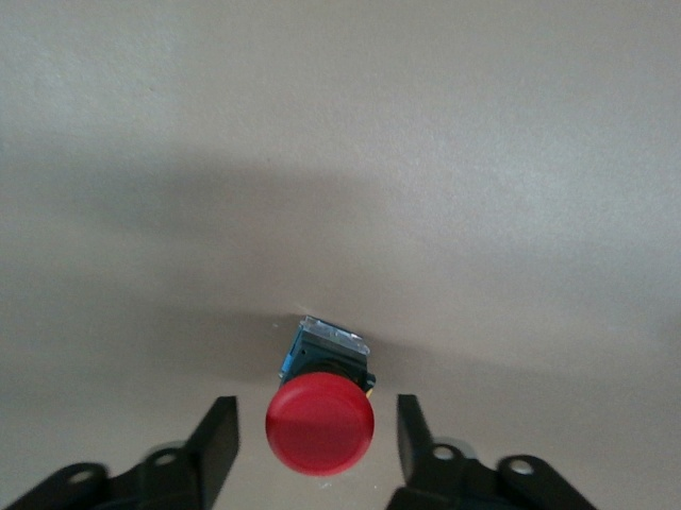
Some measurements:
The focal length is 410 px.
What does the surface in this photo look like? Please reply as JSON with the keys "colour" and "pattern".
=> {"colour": "greyish beige", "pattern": "plain"}
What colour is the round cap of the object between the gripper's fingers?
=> The round cap is red.
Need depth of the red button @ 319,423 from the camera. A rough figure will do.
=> ~16 cm
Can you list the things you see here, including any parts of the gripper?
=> A push button and two black gripper fingers
